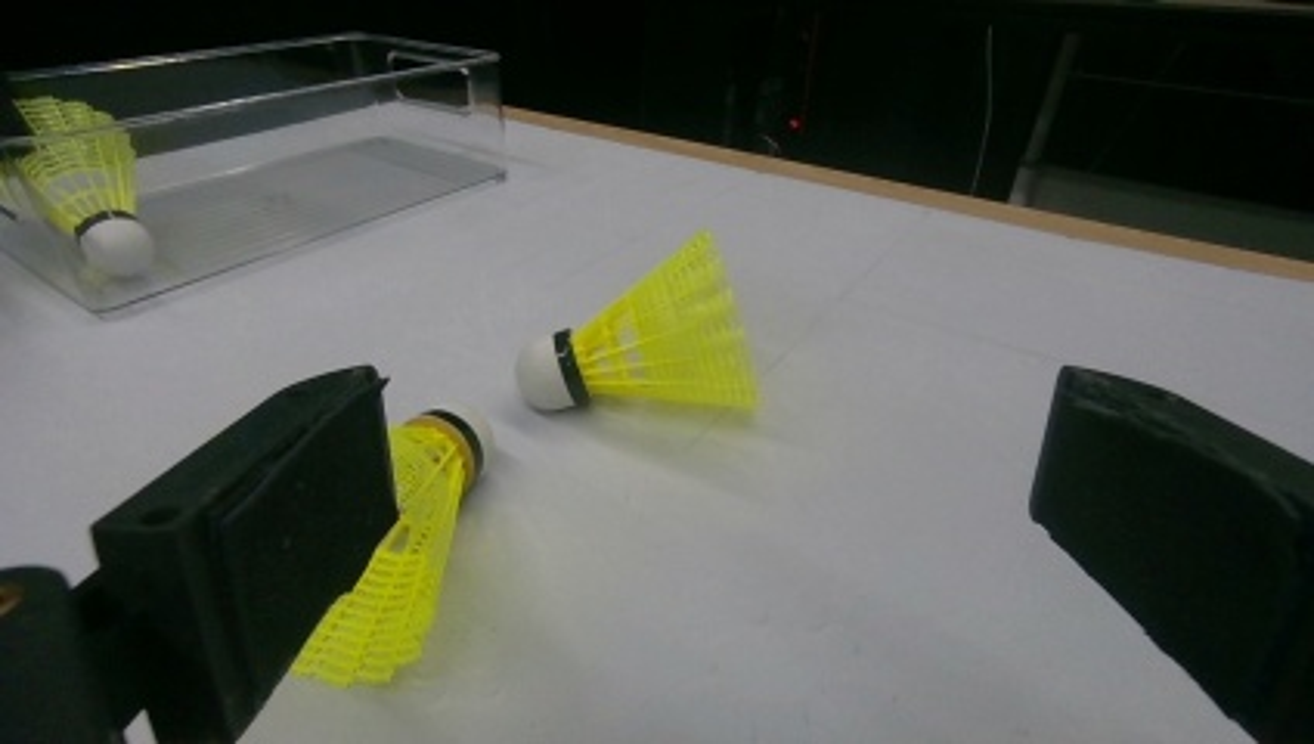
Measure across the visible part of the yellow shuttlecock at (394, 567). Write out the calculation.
True size ≈ 7.7 cm
Edge pixels: (347, 684), (458, 411)
Apparent size = sqrt((458 - 347)^2 + (684 - 411)^2) = 295 px
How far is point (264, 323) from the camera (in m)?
0.291
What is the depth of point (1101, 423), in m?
0.078
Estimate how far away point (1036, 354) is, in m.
0.279
